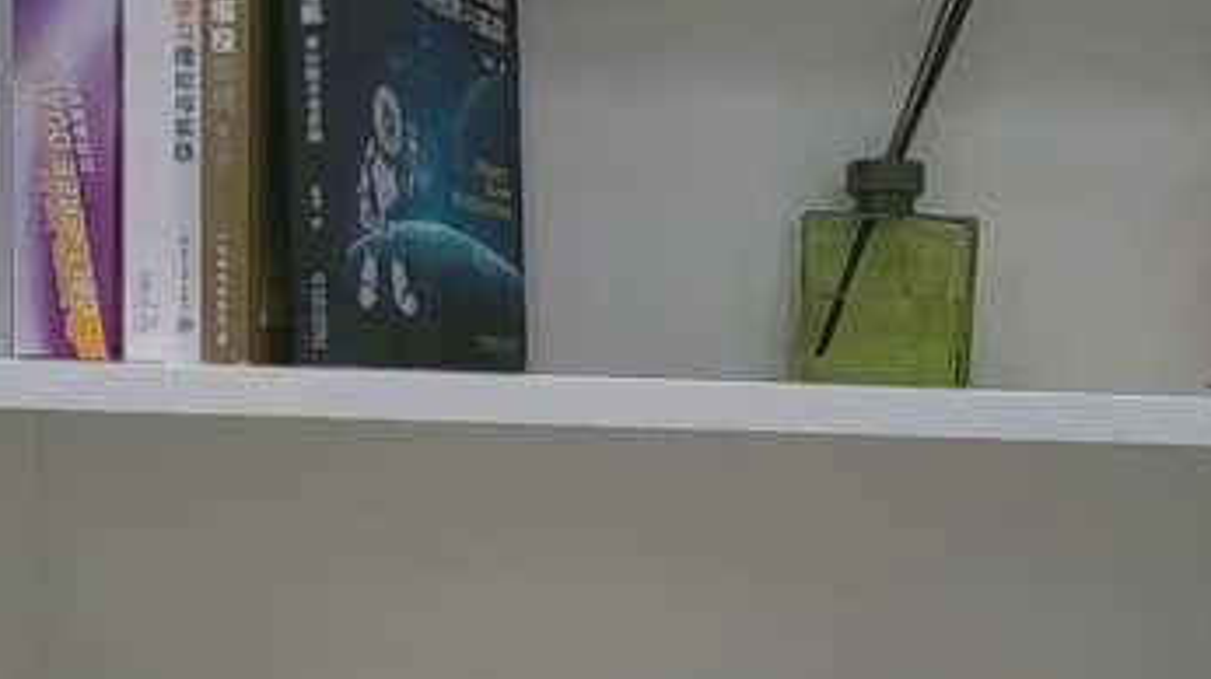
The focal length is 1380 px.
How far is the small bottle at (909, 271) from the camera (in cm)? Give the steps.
Actual span ≈ 9.2 cm
Edges: (798, 268), (976, 274)
Apparent span = √((976 − 798)² + (274 − 268)²) = 178 px
Distance from the camera = focal length × actual span / apparent span = 1380 × 9.2 / 178 = 71.3 cm
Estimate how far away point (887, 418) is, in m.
0.487
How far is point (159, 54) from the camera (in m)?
0.545
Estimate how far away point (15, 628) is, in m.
0.711
